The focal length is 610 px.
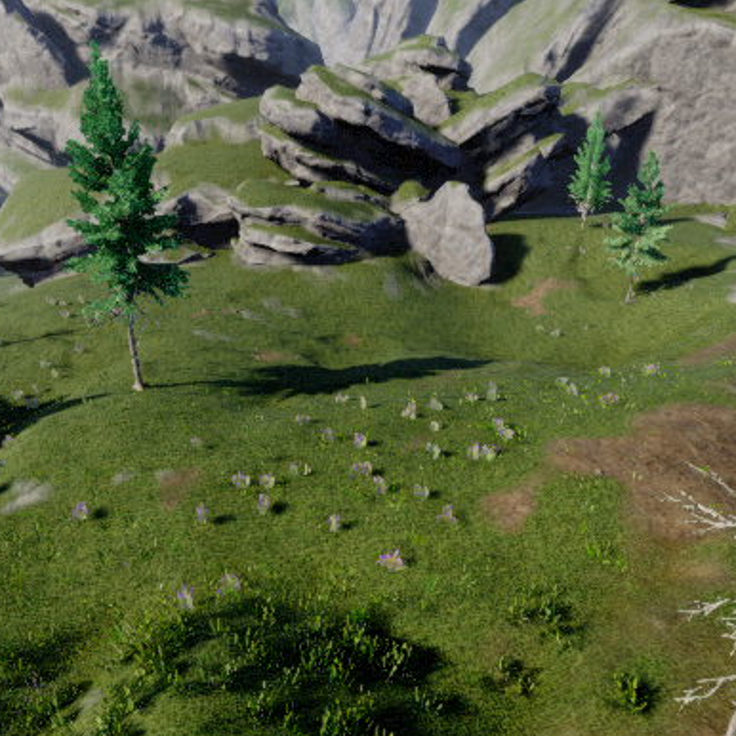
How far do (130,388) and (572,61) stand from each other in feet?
226

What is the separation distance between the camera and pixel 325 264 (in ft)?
169

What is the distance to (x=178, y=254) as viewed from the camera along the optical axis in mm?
51835

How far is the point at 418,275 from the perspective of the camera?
5424 cm

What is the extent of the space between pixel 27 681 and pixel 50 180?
57291 mm

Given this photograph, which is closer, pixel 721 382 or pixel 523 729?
pixel 523 729

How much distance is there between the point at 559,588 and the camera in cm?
1654

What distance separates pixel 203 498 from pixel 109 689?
7.72 m

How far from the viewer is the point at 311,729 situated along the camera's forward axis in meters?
11.7

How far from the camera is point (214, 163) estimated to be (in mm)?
57412

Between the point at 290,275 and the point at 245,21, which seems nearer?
the point at 290,275

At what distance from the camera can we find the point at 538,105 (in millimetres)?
58746

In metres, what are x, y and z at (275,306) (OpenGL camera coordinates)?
(-7.04, 4.70, -44.75)

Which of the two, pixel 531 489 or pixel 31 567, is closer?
pixel 31 567

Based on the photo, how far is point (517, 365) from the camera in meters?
36.9

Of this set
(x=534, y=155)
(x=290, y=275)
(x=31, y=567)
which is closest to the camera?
(x=31, y=567)

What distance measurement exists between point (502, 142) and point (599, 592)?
52401 millimetres

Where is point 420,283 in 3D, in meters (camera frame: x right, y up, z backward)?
(4.23, 7.37, -52.48)

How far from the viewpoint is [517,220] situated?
62712 millimetres

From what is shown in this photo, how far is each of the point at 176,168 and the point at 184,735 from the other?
5407 centimetres

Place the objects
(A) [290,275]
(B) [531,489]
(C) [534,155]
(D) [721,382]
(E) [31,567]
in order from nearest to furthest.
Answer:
(E) [31,567] < (B) [531,489] < (D) [721,382] < (A) [290,275] < (C) [534,155]

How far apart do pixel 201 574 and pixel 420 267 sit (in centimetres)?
4202

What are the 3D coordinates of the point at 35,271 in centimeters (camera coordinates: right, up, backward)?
(-3266, 950, -5656)
